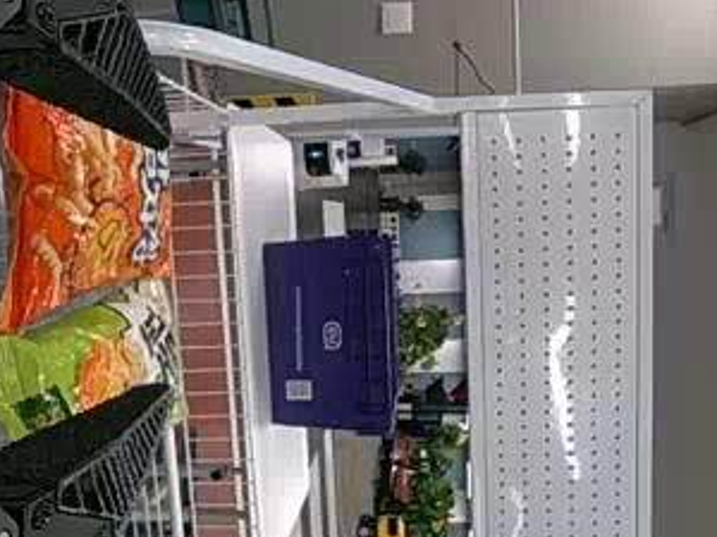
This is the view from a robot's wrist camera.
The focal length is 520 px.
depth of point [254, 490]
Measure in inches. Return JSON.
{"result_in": 47.0}
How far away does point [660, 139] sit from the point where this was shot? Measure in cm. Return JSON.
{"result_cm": 284.9}
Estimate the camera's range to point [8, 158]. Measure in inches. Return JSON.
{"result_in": 12.4}
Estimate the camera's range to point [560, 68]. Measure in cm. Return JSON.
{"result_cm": 204.3}
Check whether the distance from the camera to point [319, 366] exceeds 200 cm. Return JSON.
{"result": false}
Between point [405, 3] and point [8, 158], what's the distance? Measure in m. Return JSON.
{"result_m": 2.090}
